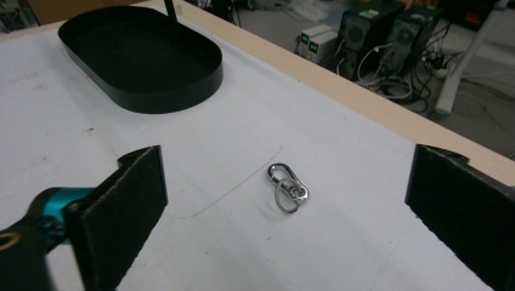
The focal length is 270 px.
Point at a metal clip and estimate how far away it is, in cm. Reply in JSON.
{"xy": [288, 184], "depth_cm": 24.3}
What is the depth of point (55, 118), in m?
0.299
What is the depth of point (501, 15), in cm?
121.8
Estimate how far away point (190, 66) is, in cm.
38.0
